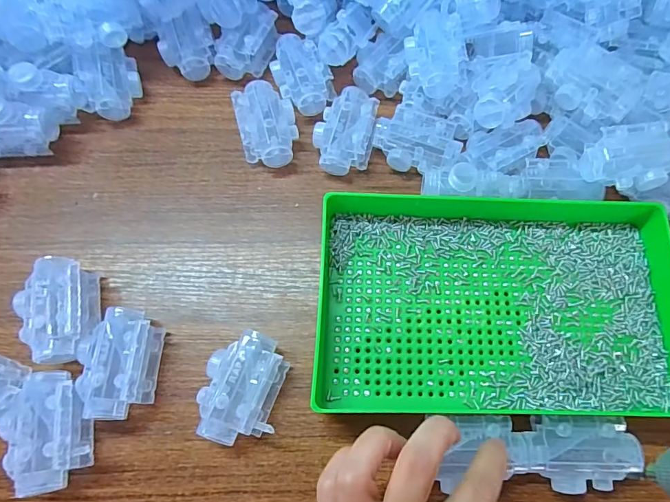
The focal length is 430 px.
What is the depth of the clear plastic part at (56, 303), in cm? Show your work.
Endpoints: (56, 256), (56, 364)
True size ≈ 7.3 cm
Apparent size = 364 - 256 = 108 px
Distance from the camera = focal length × true size / apparent size = 430 × 7.3 / 108 = 29.1 cm
